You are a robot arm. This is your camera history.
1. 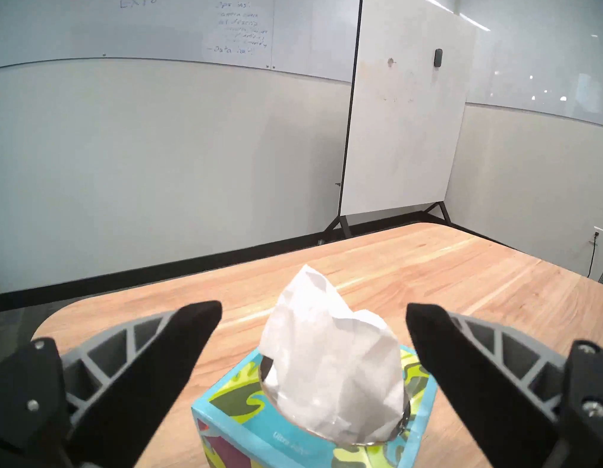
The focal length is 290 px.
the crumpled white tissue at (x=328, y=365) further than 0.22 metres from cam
No
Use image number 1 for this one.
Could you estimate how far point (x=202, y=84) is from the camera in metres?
Somewhere near 1.47 metres.
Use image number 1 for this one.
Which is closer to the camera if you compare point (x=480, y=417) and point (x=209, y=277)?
Point (x=480, y=417) is in front.
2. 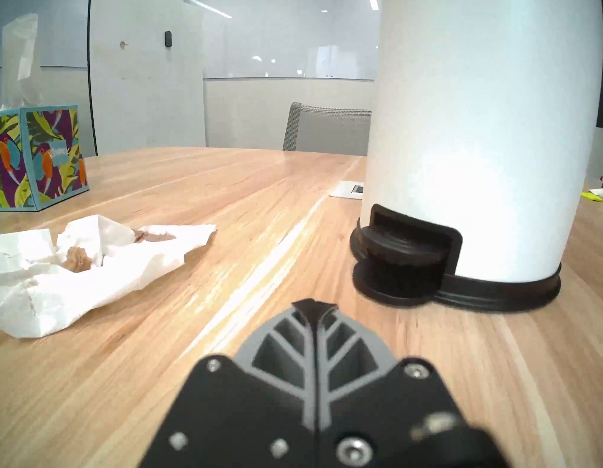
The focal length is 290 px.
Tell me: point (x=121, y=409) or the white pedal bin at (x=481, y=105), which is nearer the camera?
Point (x=121, y=409), it seems.
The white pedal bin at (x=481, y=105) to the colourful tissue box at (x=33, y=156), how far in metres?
Somewhere around 0.46 metres.
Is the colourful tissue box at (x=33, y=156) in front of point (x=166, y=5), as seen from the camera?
Yes
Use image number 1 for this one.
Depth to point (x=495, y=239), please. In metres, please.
2.36 metres or so.
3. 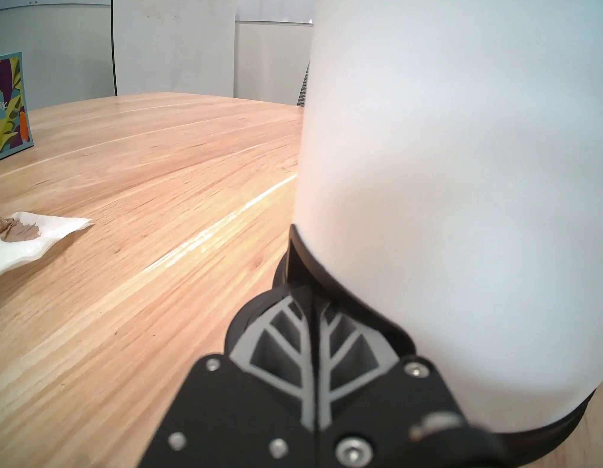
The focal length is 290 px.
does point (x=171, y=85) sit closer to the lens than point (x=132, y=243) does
No
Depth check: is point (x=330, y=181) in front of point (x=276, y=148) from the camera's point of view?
Yes
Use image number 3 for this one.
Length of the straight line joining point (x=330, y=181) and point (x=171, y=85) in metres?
approx 2.48 metres
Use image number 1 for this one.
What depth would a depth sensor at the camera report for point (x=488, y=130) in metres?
It's 2.25 metres away.
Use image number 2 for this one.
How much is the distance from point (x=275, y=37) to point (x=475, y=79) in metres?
I'd say 2.95 metres.
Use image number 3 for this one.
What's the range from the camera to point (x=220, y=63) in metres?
It's 2.42 metres away.
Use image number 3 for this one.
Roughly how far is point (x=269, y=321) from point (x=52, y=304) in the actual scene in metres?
roughly 0.12 metres
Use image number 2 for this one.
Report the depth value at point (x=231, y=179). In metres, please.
About 0.51 metres.
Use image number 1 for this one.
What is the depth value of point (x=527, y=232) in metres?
I'd say 2.12 metres.
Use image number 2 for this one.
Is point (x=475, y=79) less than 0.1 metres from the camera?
No
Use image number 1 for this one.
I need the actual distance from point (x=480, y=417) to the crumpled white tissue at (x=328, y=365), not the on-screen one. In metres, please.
I'd say 0.08 metres.
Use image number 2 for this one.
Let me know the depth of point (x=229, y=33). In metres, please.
Roughly 2.60 metres.
